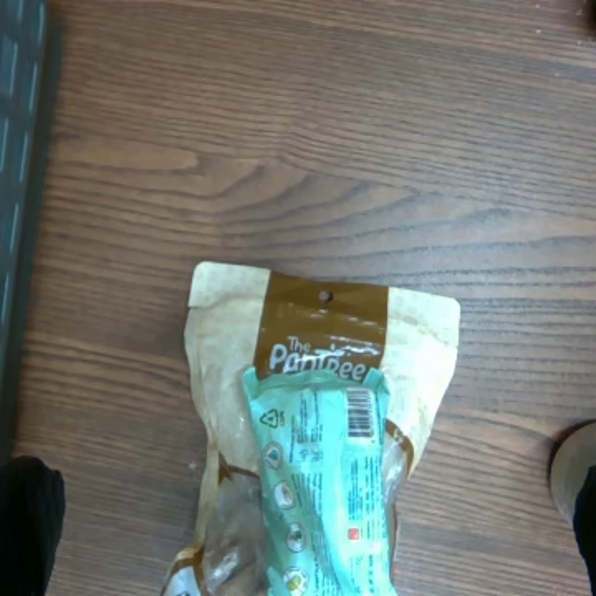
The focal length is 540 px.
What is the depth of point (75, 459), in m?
0.317
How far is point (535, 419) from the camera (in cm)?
31.2
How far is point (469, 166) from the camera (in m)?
0.315
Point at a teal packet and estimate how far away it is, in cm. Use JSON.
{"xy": [317, 411], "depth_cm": 26.6}
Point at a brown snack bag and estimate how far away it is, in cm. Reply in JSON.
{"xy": [280, 323], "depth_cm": 29.2}
